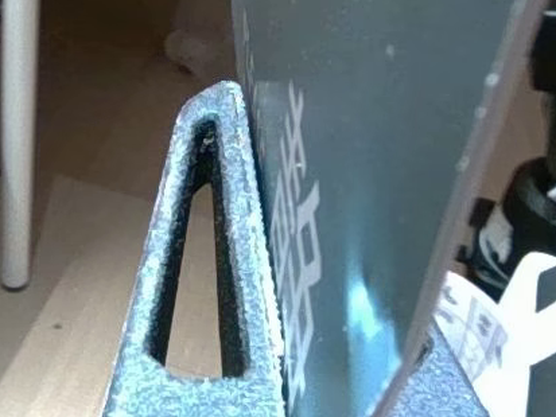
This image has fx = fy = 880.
Estimate how far pixel (0,268) lies from pixel (349,155) in the physical scene.
[A] 0.59m [B] 1.23m
-> B
What's the depth to pixel (349,155)?
[A] 0.12m [B] 0.08m
-> B
If you stretched a string from pixel (88,241) straight to pixel (51,246), how long would it be?
[A] 0.06m [B] 0.04m [C] 0.08m [D] 0.03m
-> A
Give me the range from the camera to pixel (51,190).
[A] 1.38m [B] 2.27m
-> A
quick q: pixel (51,246) under 2m from the cam?
[A] Yes [B] No
-> A
What depth does the camera see pixel (88,241) at?
[A] 0.29m [B] 2.81m [C] 1.32m [D] 0.62m
-> C
